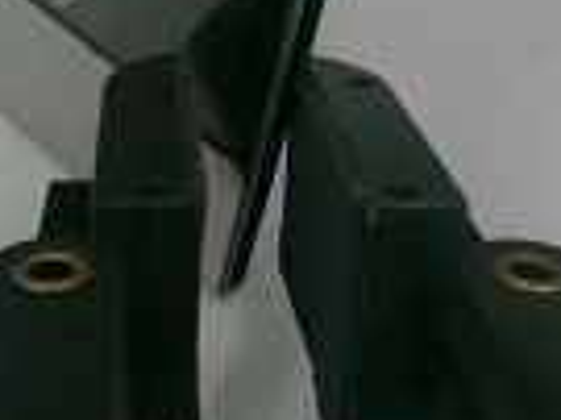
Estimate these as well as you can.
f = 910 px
How far is the spot at pixel (363, 397) from where the picture was taken in inches? Digits only. 3.3
How far does the spot at pixel (417, 243) lie from the point of view of this shot in inches? Digits only. 3.1
Kindly provide the distance between the spot at pixel (363, 397) and the spot at pixel (292, 230). Give it in inches. Digits only. 0.9
Given the spot at pixel (492, 255) and the spot at pixel (81, 97), return the one closer to the camera. spot at pixel (492, 255)
